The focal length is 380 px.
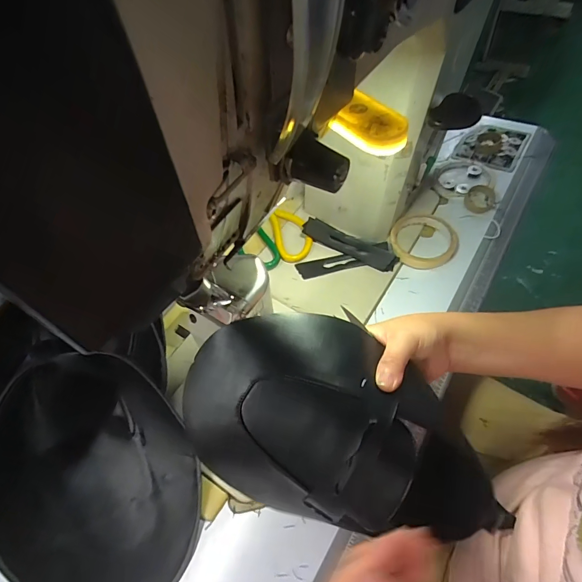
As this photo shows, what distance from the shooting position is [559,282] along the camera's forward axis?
1.320 meters

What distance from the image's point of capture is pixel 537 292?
132.9 centimetres

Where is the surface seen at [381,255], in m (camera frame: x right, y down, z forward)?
(0.124, -0.049, 0.515)

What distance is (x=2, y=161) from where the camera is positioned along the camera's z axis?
0.260m

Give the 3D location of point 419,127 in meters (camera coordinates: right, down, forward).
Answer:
(0.132, -0.168, 0.386)

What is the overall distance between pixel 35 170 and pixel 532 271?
1511 mm

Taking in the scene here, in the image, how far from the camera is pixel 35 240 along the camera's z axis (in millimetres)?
293

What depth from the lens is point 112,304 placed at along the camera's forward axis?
12.89 inches

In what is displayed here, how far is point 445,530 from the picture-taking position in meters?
0.283

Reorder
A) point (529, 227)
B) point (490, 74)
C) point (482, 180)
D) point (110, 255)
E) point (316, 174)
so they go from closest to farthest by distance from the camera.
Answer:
1. point (316, 174)
2. point (110, 255)
3. point (482, 180)
4. point (529, 227)
5. point (490, 74)

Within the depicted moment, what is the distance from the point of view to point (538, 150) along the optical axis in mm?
624

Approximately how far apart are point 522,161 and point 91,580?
30.43 inches

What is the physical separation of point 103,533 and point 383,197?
468 mm

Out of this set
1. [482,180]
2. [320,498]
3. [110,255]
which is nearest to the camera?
[320,498]

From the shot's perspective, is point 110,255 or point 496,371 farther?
point 496,371

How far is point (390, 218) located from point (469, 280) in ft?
0.445

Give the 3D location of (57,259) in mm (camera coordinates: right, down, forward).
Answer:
(-187, -25, 304)

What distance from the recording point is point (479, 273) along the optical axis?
1.676 ft

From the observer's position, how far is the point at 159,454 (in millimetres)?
383

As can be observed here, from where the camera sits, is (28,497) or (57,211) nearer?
(57,211)

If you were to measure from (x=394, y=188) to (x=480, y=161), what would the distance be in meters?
0.259

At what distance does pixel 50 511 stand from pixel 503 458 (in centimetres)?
51.0

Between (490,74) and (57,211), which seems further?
(490,74)
